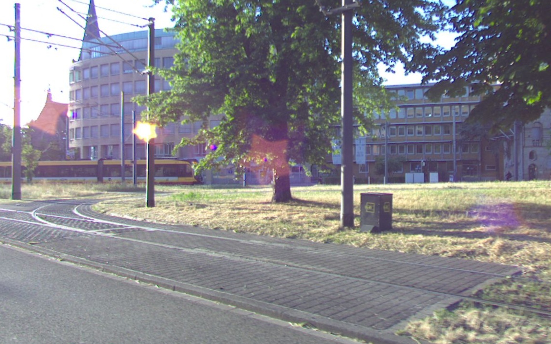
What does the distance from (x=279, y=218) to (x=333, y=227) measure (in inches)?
86.7

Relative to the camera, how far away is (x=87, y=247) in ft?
33.7

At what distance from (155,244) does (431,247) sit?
18.8ft

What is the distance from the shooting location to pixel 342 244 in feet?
32.4

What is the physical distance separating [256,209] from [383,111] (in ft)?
26.0

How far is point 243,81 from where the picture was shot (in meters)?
15.1

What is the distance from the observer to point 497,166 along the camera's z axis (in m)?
71.9

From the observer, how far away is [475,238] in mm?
9081

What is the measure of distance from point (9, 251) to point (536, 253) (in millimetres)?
10225

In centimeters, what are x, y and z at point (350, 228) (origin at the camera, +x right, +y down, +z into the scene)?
(177, 128, 1109)

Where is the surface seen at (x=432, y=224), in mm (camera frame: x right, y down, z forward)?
(3769, 1235, 11173)

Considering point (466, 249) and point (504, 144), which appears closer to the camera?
point (466, 249)

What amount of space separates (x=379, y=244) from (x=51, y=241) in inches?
293

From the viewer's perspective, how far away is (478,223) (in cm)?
1106

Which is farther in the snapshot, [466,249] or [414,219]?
[414,219]

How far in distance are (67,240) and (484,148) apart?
7633cm

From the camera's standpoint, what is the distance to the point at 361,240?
985 cm

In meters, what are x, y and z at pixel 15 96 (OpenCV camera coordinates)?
(-15.05, -4.28, 29.28)

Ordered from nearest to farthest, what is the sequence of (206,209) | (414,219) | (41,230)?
(414,219), (41,230), (206,209)

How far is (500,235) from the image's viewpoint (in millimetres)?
9033

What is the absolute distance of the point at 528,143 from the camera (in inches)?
2756

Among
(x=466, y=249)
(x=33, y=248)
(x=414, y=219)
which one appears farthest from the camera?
(x=414, y=219)

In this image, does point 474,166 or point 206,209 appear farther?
point 474,166
